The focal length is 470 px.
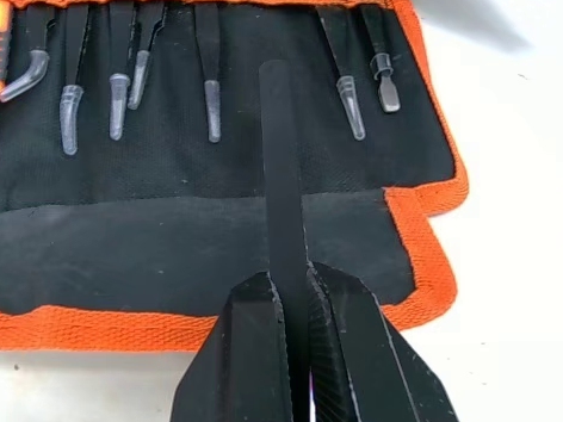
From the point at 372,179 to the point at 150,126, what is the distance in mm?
79

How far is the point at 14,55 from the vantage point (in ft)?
0.511

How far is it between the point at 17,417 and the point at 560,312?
176mm

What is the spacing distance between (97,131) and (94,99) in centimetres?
1.2

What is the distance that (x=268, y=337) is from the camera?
67 millimetres

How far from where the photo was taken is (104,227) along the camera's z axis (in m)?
0.140

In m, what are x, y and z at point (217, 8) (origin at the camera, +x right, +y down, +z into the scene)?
(-0.024, -0.077, 0.181)

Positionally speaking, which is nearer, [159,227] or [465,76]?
[159,227]

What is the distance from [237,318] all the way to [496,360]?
11.7 centimetres

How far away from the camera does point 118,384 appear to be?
132 mm

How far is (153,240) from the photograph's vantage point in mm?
140

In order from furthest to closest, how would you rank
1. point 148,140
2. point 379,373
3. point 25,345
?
point 148,140
point 25,345
point 379,373

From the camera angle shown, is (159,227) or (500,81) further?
(500,81)

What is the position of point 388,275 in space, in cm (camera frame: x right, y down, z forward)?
(3.3, 2.0, 14.8)

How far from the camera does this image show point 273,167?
4.68 inches

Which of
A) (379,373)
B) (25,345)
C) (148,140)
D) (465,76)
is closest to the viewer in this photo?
(379,373)

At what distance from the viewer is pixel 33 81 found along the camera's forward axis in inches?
5.92

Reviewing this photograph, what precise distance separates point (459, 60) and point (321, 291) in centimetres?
16.6

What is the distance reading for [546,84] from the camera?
8.27 inches

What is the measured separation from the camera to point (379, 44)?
0.616 ft

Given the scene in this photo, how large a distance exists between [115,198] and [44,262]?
0.095 ft

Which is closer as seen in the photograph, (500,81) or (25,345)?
(25,345)

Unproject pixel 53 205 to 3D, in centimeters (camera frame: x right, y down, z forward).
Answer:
(-7.1, -0.2, 14.1)
